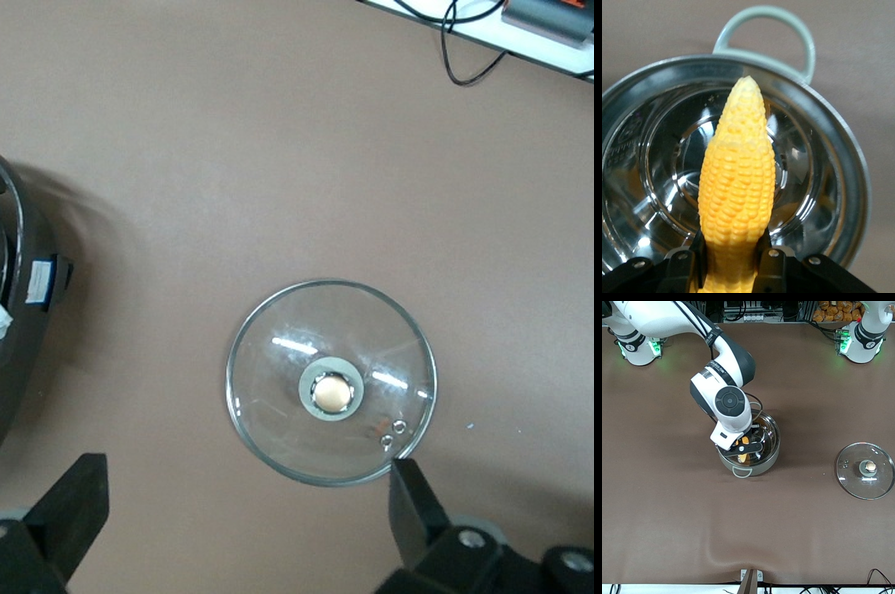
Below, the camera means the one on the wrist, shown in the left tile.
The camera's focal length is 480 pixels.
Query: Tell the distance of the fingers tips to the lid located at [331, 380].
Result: 0.341m
